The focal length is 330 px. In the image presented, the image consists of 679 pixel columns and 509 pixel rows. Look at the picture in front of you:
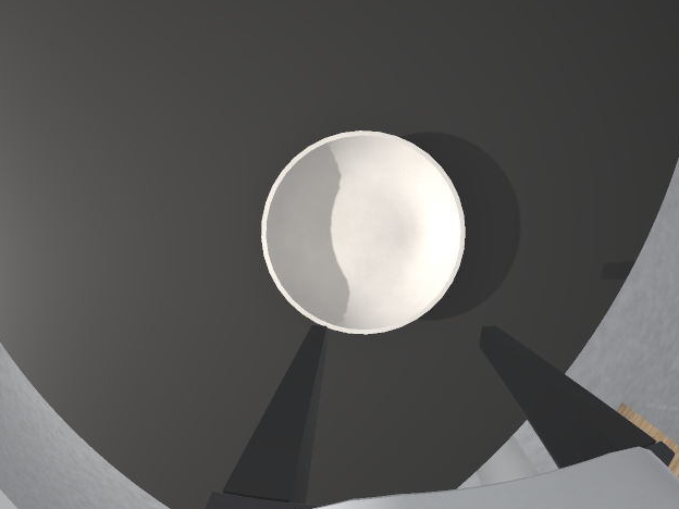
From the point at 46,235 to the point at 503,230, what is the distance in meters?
0.400

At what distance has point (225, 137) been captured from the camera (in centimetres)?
21.4

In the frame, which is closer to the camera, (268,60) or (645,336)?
(268,60)

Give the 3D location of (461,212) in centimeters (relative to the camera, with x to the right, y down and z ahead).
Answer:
(7.3, -2.5, 18.7)

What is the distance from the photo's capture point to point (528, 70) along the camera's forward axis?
19.5 cm

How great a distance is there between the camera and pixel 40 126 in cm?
22.1

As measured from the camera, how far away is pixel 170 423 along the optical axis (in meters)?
0.245

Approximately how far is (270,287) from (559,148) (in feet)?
0.778

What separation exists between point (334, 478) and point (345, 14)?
1.222ft

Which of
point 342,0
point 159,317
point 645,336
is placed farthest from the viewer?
point 645,336

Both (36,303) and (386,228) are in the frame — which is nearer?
(386,228)

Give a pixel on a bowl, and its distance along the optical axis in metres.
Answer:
(362, 232), 0.213 metres

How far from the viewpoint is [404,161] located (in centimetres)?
19.6

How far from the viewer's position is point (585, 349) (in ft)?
3.403

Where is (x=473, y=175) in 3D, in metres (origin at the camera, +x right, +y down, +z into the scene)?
(0.091, -0.054, 0.208)

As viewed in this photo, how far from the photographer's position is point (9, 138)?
225 millimetres

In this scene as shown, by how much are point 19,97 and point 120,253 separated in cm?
25.9

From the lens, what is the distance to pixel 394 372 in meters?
0.227
